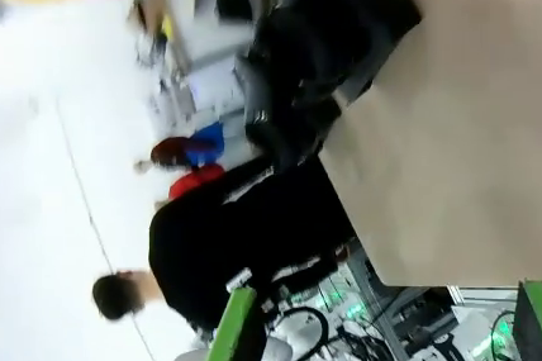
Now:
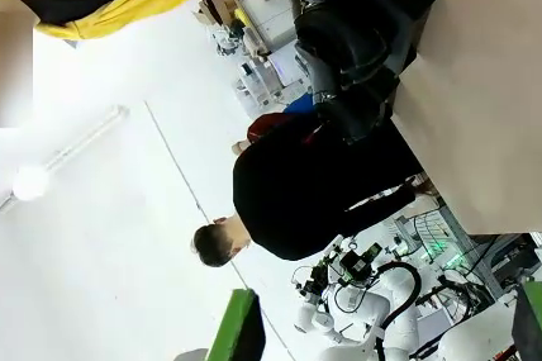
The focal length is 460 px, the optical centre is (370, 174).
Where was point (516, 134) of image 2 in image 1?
[474, 180]
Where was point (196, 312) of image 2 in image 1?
[76, 329]
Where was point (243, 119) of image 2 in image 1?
[148, 139]
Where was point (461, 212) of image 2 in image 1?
[380, 259]
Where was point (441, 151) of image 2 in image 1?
[372, 192]
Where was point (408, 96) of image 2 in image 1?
[347, 131]
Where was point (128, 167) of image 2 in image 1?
[27, 167]
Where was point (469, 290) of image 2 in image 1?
[366, 344]
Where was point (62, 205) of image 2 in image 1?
out of view
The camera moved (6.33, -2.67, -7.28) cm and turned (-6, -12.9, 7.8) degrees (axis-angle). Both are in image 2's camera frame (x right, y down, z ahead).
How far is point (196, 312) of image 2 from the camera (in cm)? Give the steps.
Match in image 1: (76, 329)
Lens distortion: too large to triangulate
Depth by eye ≈ 531.9 cm
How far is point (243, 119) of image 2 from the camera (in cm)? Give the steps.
Match in image 1: (148, 139)
Lens distortion: too large to triangulate
Depth by eye ≈ 573.5 cm
